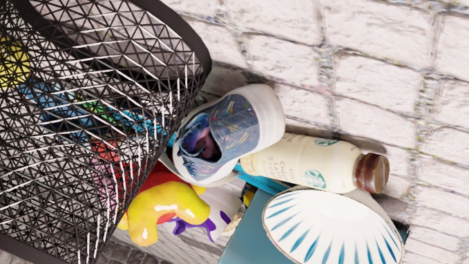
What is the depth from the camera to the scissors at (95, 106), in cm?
91.2
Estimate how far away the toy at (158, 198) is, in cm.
97.2
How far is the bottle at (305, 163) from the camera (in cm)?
69.0
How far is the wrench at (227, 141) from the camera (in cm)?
84.0
